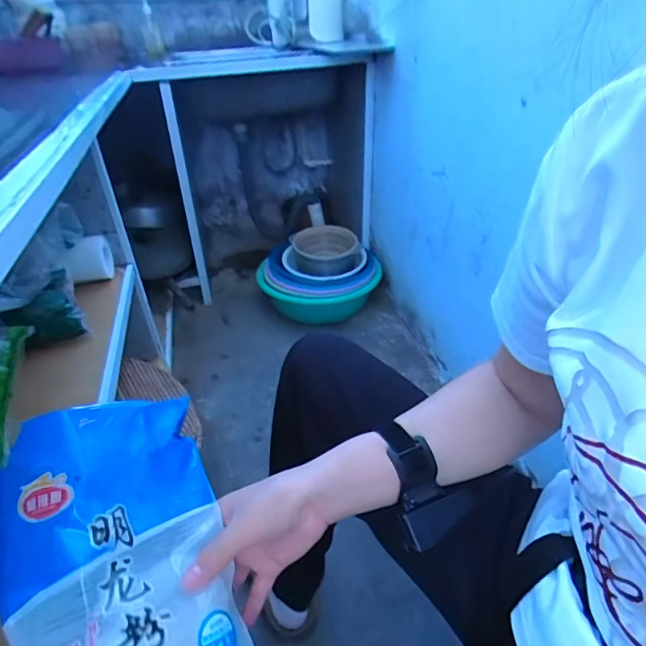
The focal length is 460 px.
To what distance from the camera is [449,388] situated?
17.00 inches

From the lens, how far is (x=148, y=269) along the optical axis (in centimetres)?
156.0

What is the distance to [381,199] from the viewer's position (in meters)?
1.39

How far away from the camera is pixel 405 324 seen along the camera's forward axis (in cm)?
147.6

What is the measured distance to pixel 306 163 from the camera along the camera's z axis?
2.02 m

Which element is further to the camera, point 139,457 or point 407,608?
point 407,608

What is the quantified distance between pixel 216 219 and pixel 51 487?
2176 mm

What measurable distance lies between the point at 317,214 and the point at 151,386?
3.785ft

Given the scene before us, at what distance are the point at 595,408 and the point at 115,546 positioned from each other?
30.1cm

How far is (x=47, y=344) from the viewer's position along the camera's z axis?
2.263ft

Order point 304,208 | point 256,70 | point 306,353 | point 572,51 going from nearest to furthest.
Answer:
1. point 306,353
2. point 572,51
3. point 256,70
4. point 304,208

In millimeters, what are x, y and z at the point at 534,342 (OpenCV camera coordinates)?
(151, 14, 330)

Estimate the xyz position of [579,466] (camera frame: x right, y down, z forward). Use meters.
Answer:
(0.123, 0.069, 0.221)

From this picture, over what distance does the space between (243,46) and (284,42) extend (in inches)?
11.65

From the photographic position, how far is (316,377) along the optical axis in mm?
642

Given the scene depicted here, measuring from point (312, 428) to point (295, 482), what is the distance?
26.1cm

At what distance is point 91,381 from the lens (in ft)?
2.33

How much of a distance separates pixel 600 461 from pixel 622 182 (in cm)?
12.5

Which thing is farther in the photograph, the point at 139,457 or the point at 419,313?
the point at 419,313

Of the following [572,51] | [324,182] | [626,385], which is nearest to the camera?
[626,385]

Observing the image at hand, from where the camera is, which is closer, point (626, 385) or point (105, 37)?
point (626, 385)

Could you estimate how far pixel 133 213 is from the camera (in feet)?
5.18

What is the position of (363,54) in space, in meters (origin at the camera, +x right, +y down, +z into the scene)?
(0.126, -0.835, 1.431)
